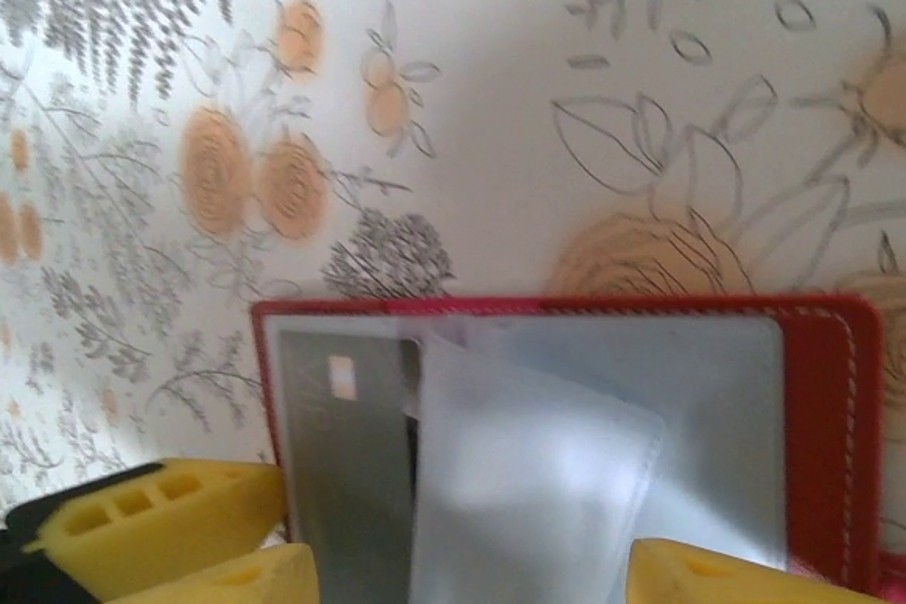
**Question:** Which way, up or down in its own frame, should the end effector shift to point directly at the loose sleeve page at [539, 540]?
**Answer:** down

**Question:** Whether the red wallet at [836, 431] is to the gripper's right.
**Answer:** yes

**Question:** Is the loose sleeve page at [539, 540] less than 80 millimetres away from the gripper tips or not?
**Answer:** yes

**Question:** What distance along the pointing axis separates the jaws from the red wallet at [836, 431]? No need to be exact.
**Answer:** 1 centimetre

